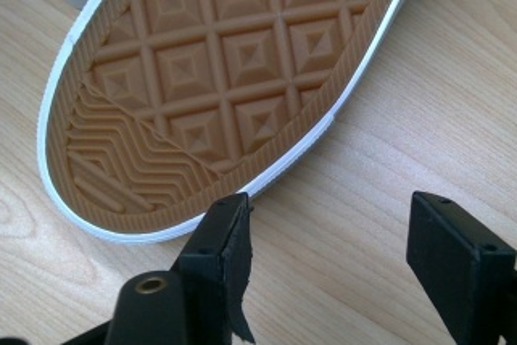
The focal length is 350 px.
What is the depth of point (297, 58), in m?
0.126
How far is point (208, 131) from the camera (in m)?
0.125
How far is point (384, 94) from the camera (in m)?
0.181
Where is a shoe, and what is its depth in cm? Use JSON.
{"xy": [200, 86], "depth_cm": 12.4}
